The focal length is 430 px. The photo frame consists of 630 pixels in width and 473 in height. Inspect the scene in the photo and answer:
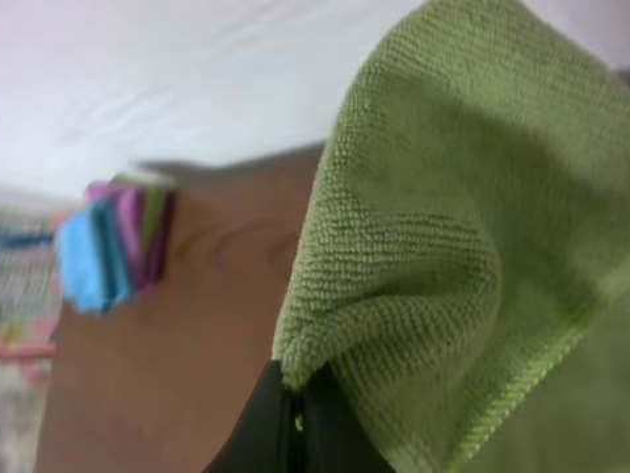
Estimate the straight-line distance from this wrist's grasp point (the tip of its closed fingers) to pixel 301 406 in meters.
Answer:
0.020

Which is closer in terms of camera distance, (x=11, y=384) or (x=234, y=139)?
(x=234, y=139)

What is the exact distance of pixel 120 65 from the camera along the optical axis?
346 millimetres

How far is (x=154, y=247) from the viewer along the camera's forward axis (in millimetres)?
627

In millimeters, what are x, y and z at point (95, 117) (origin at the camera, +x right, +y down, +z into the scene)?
(-244, -132, 457)

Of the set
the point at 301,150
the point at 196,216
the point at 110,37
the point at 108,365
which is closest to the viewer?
the point at 110,37

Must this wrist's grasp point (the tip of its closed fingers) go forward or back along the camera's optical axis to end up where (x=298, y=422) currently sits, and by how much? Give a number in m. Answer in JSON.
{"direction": "back", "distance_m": 0.023}

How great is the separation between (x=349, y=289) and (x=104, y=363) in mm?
766

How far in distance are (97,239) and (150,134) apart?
0.626 ft

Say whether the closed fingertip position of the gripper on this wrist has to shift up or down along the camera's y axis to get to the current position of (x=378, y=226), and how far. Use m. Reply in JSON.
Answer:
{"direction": "up", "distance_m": 0.036}

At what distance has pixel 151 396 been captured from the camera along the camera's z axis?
0.588 metres

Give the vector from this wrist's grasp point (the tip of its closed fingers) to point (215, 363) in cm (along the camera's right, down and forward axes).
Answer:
(-11.1, 11.4, 39.9)

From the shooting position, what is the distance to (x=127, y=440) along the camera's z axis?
0.615 m

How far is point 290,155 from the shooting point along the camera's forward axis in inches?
18.54

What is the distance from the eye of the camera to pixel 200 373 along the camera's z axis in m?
0.514

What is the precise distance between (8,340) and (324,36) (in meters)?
1.209

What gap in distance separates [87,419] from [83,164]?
45.0 centimetres

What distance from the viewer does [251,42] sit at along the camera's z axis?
11.35 inches

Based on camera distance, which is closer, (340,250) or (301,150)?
(340,250)

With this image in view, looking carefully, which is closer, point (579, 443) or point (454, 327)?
point (454, 327)

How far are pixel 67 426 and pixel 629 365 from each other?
2.985ft

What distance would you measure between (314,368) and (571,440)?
238 millimetres

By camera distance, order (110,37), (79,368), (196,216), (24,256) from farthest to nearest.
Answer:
1. (24,256)
2. (79,368)
3. (196,216)
4. (110,37)

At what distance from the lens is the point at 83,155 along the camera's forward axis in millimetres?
607

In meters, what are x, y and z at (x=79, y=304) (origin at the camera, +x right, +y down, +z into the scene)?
(-0.356, 0.102, 0.622)

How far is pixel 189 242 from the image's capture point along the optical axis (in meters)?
0.583

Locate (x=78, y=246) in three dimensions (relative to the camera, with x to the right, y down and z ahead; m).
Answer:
(-0.346, 0.014, 0.601)
